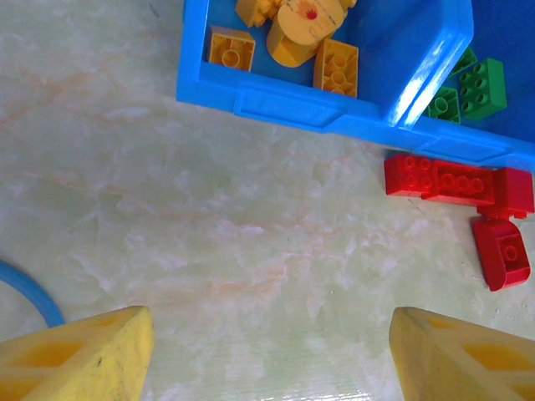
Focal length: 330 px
Question: If you use the studded red lego at pixel x=506, y=266 as a reference, is the blue plastic tray at pixel x=411, y=41 on the left or the right in the photo?
Answer: left

Question: Would you say the gripper sits to the left of the green brick at pixel x=469, y=58? Answer yes or no.
Answer: yes

Question: Is the blue plastic tray at pixel x=411, y=41 farther from or closer to the camera than the green brick at pixel x=469, y=58? State which.
Answer: closer

Question: To line up sideways with the green lego at pixel x=483, y=98, should the gripper move to the left or to the right?
Answer: right

Question: In this photo, which way must the studded red lego at pixel x=506, y=266 travel vertically to reach the green lego at pixel x=483, y=98: up or down?
Answer: up

Question: Would a 30 cm advance along the gripper axis leave the fingertips short of the level of the studded red lego at pixel x=506, y=266? Answer yes or no.
Answer: no

